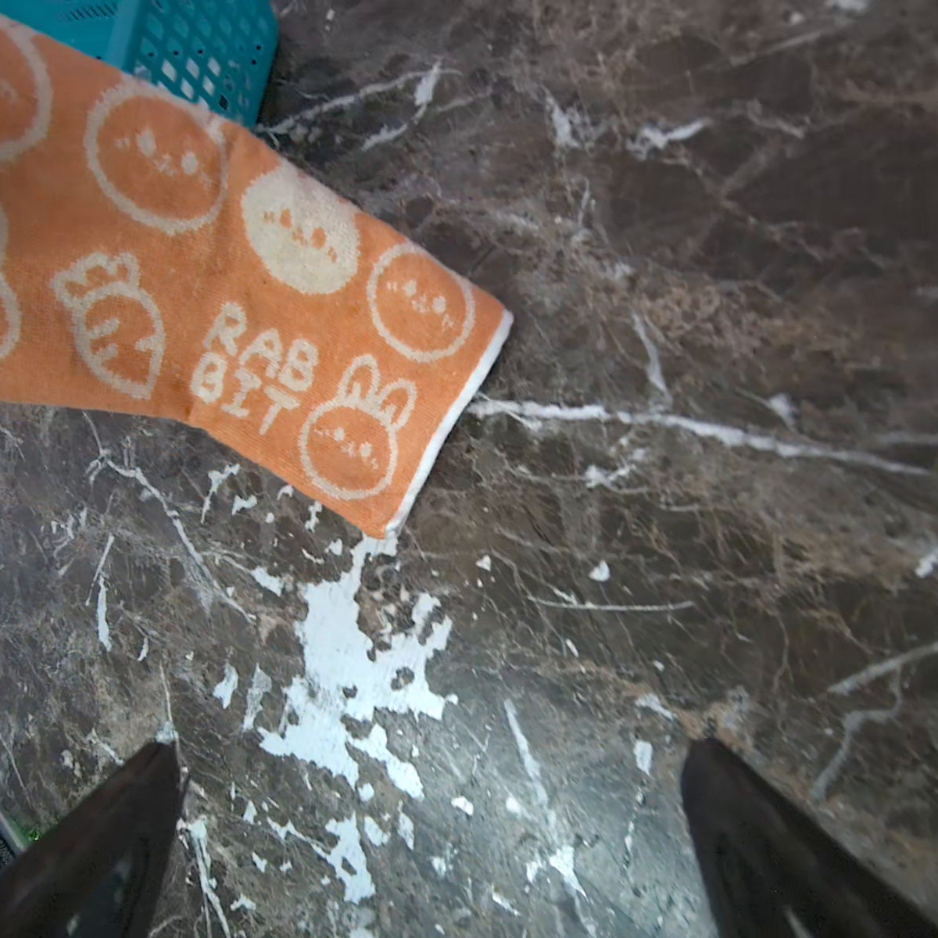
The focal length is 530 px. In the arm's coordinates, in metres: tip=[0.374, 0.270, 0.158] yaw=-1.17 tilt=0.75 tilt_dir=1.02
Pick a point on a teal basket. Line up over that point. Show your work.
Teal basket: pixel (200, 47)
Going straight down, the gripper lands at: (589, 635)
Error right in the picture ≈ -0.179 m
Error up in the picture ≈ 0.285 m
Picture right, in the arm's axes = (cos(yaw), sin(yaw)) = (cos(-1.17), sin(-1.17)) = (0.390, -0.921)
Picture up, in the arm's axes = (-sin(yaw), cos(yaw)) = (0.921, 0.390)
Move = error right * picture right + error up * picture up = -0.179 * (0.390, -0.921) + 0.285 * (0.921, 0.390) = (0.193, 0.276) m
New position = tip + move = (0.374, 0.270) + (0.193, 0.276) = (0.567, 0.546) m
Length of the move = sqrt(0.193^2 + 0.276^2) = 0.337 m
Lined up to begin with (within 0.02 m)? 0.337 >= 0.02, so no
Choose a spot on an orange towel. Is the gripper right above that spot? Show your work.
Orange towel: pixel (148, 271)
Going straight down, the gripper lands at: (589, 635)
Error right in the picture ≈ -0.143 m
Error up in the picture ≈ 0.138 m
Picture right, in the arm's axes = (cos(yaw), sin(yaw)) = (cos(-1.17), sin(-1.17)) = (0.390, -0.921)
Picture up, in the arm's axes = (-sin(yaw), cos(yaw)) = (0.921, 0.390)
Move = error right * picture right + error up * picture up = -0.143 * (0.390, -0.921) + 0.138 * (0.921, 0.390) = (0.071, 0.186) m
New position = tip + move = (0.374, 0.270) + (0.071, 0.186) = (0.445, 0.456) m
Length of the move = sqrt(0.071^2 + 0.186^2) = 0.199 m
Lined up (within 0.02 m)? 0.199 >= 0.02, so no
